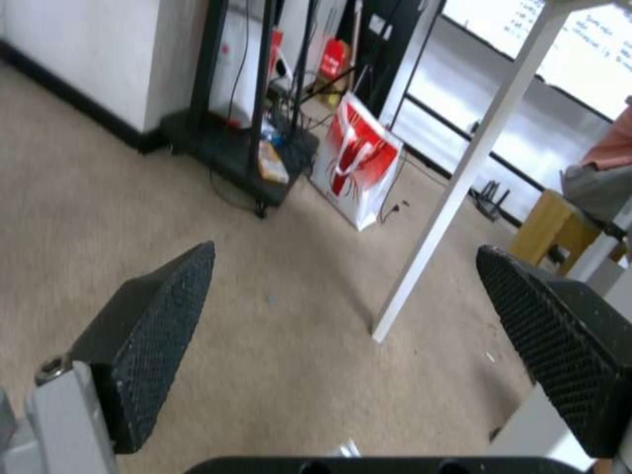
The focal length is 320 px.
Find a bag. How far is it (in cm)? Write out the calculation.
Position in the image: (359, 152)
Opposite edges: (321, 146), (393, 178)
Size in pixels = sqrt((393 - 321)^2 + (178 - 146)^2) = 79 px
True size: about 31.7 cm
Distance = focal length * true size / size in pixels = 320 * 31.7 / 79 = 128.4 cm
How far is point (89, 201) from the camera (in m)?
0.76
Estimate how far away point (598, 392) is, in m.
0.07
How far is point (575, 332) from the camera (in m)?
0.08
